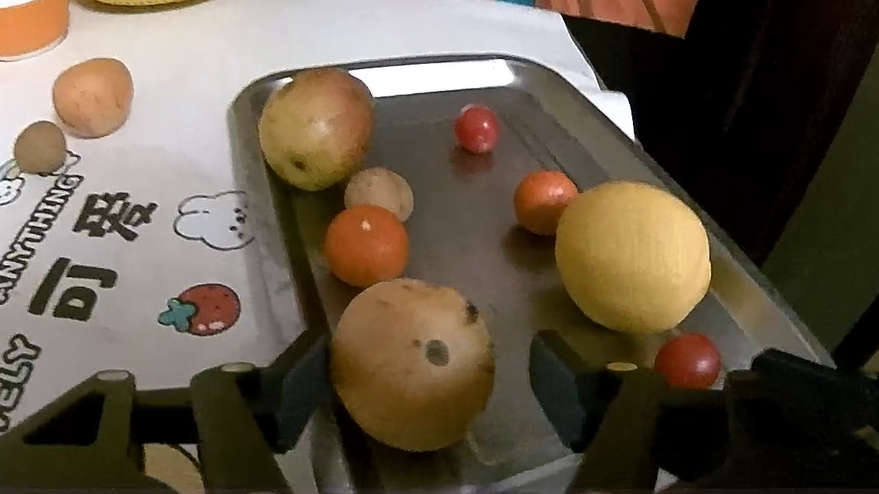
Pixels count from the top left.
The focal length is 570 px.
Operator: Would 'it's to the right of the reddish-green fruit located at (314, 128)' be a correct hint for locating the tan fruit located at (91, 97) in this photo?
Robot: No.
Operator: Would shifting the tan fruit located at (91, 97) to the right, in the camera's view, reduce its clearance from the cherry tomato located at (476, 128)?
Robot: Yes.
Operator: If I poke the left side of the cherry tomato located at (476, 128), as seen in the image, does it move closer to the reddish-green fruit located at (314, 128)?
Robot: No.
